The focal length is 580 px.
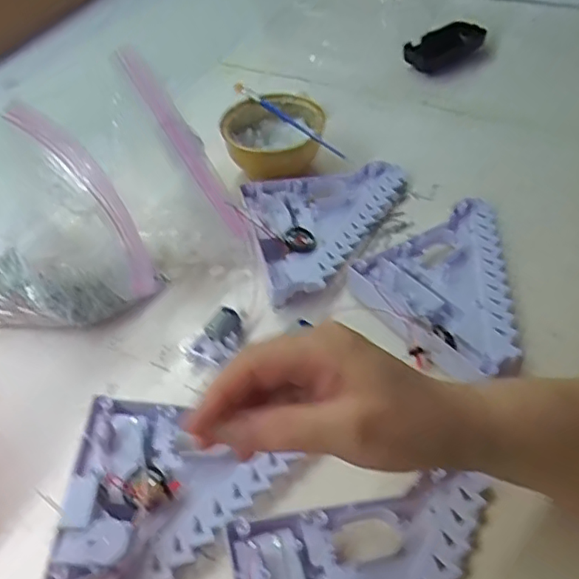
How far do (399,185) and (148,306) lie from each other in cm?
25.7

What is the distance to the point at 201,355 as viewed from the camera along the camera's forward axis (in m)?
0.425

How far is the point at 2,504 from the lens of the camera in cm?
37.0

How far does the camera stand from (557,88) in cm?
72.8

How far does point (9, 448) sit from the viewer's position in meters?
0.396

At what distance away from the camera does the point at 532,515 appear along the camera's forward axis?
339 mm

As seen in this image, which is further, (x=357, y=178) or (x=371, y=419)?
(x=357, y=178)

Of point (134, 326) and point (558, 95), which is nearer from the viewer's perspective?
point (134, 326)

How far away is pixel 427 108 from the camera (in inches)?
26.99

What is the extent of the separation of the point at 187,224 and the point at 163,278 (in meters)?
0.051

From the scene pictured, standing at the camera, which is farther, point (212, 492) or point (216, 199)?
point (216, 199)

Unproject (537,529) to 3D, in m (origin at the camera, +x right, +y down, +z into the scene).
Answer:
(0.144, 0.139, 0.335)

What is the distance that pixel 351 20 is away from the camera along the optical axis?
0.743 m

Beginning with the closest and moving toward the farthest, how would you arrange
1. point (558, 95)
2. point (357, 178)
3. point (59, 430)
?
point (59, 430) → point (357, 178) → point (558, 95)

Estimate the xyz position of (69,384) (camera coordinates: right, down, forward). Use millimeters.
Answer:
(-165, 71, 430)

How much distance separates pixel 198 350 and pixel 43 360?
0.408 feet

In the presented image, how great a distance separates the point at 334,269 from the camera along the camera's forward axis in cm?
46.8

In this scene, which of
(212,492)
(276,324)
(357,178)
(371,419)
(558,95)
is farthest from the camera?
(558,95)

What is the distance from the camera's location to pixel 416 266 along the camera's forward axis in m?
0.467

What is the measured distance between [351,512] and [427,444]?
0.100 m

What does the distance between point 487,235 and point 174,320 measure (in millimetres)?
270

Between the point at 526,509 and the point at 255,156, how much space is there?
36.0 cm

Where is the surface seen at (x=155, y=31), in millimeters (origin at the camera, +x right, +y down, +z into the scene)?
(-191, -367, 820)
